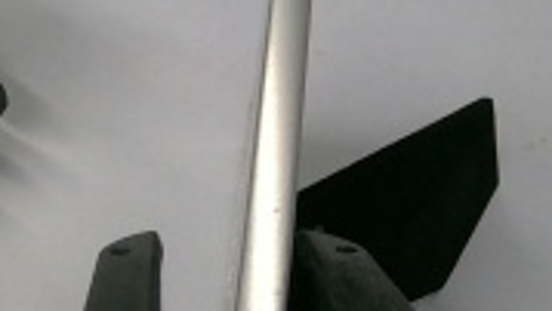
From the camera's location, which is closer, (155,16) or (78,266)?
(78,266)

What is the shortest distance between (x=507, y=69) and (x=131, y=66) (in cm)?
15.9

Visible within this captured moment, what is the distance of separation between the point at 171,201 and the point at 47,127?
0.244ft

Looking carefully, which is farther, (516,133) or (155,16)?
(155,16)

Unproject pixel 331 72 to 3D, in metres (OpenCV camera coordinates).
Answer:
(0.022, -0.034, 0.297)

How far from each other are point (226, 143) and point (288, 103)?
0.192 metres

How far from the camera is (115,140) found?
29.2cm

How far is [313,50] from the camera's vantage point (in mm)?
304

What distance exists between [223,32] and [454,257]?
0.478 feet

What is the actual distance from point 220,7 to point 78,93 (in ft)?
0.254

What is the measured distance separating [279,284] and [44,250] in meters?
0.220

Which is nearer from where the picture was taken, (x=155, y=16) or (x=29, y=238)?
(x=29, y=238)

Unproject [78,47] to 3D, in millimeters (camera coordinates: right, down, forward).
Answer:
(-96, -52, 322)

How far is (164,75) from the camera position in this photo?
30.6 centimetres

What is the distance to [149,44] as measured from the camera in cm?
31.8

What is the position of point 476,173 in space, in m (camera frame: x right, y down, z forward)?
(0.064, 0.007, 0.231)

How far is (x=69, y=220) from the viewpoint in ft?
0.899

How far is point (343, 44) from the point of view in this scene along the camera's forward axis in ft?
0.998

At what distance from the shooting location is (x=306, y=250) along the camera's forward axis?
0.097m

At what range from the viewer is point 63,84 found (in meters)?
0.312

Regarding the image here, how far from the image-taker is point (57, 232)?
0.889 ft
